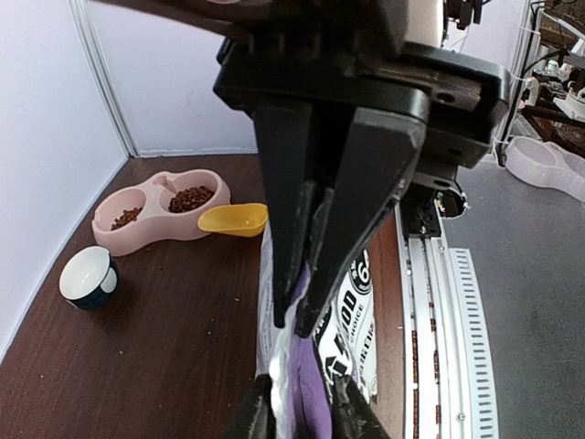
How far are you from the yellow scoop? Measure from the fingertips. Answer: about 43.7 centimeters
